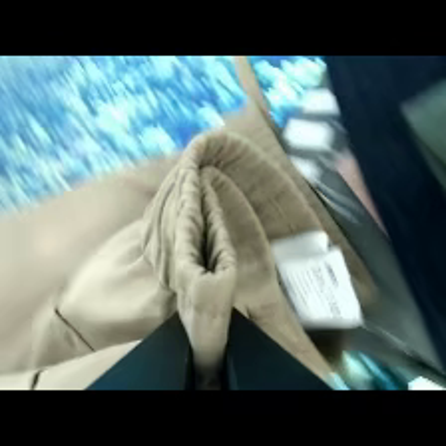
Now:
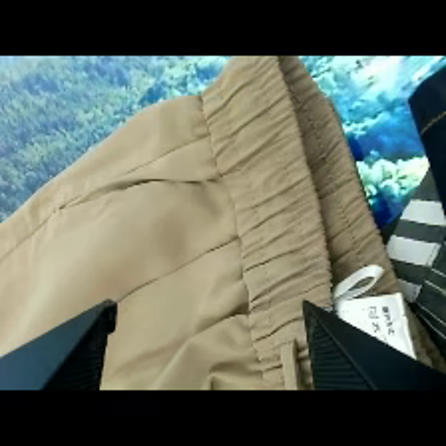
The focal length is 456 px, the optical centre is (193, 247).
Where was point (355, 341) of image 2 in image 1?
on the gripper
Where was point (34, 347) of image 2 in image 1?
on the gripper
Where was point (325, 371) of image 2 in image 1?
on the gripper
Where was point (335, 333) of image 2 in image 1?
on the gripper
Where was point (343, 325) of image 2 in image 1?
on the gripper
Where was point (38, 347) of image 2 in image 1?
on the gripper
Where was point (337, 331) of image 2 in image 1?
on the gripper
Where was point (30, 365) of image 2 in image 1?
on the gripper
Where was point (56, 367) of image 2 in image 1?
on the gripper
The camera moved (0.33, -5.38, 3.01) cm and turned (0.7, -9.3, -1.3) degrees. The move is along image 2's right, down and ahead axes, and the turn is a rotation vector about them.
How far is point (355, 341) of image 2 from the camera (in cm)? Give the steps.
Match in image 1: it moves with the camera, so can't triangulate
Depth by eye ≈ 12.9 cm
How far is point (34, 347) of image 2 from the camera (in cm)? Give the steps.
Match in image 1: it moves with the camera, so can't triangulate
Depth by eye ≈ 12.2 cm
